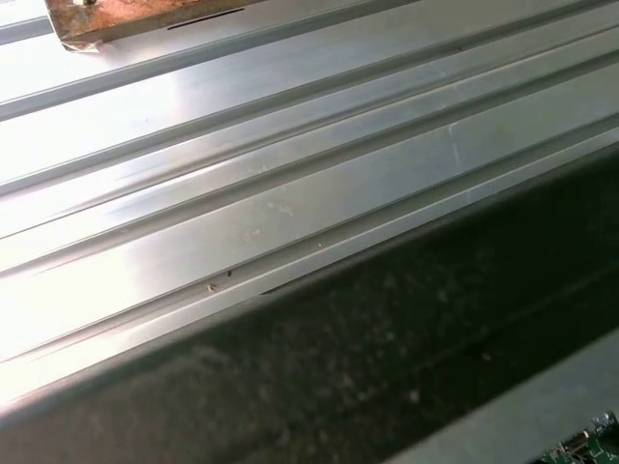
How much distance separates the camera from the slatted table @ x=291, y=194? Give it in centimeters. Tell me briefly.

The estimated depth of the slatted table @ x=291, y=194 from the camera is 19.9 centimeters.

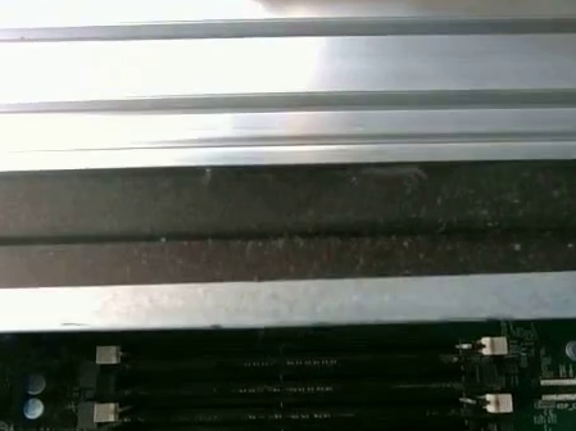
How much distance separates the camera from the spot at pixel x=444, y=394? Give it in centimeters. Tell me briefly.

The estimated depth of the spot at pixel x=444, y=394 from the camera is 19.1 centimeters.

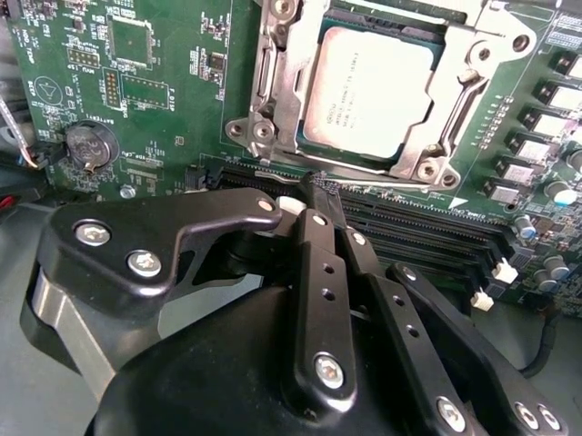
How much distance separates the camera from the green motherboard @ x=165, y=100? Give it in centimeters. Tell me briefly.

The estimated depth of the green motherboard @ x=165, y=100 from the camera is 15.1 centimeters.

